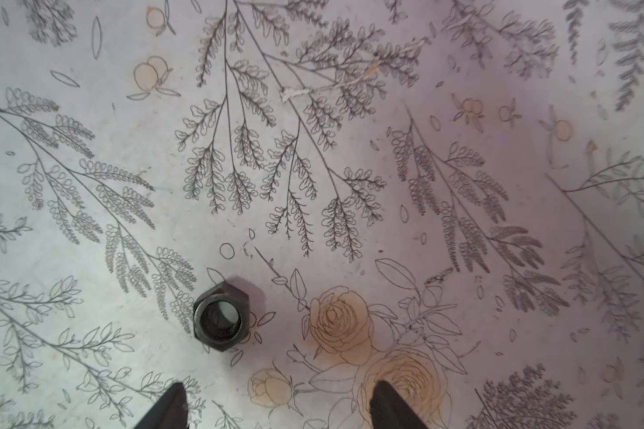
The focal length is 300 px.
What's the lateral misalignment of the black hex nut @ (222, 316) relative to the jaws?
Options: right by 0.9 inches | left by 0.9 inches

left by 0.9 inches

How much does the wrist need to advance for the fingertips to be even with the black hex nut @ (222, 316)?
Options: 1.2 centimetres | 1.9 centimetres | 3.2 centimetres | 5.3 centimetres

3.2 centimetres

